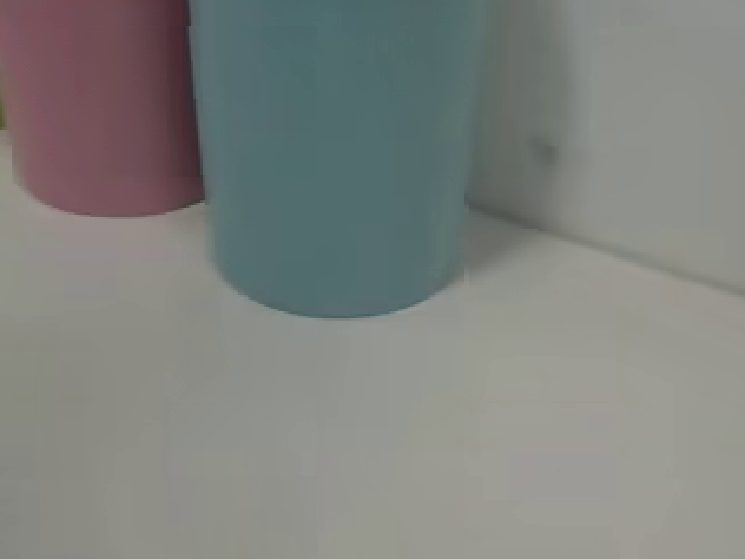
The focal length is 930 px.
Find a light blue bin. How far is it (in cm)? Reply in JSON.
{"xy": [338, 22], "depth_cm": 41.0}
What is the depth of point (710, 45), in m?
0.490
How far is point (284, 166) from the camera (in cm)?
45.6
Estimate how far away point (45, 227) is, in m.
0.551
